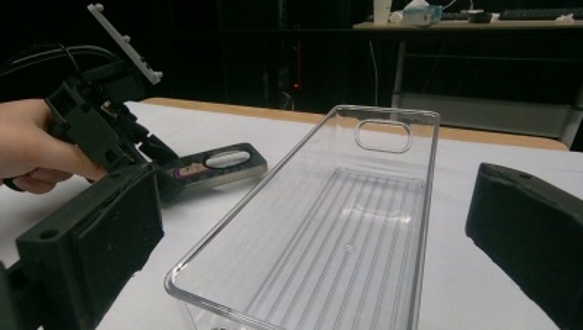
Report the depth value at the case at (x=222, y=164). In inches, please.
Its depth is about 14.3 in.
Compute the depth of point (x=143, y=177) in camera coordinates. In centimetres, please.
Estimated at 8.2 cm.
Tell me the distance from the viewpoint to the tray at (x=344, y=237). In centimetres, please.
It's about 26.0 cm away.
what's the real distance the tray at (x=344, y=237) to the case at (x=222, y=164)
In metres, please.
My estimate is 0.171 m.
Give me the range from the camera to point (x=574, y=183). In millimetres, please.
Close to 314 mm.
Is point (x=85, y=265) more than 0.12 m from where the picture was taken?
no
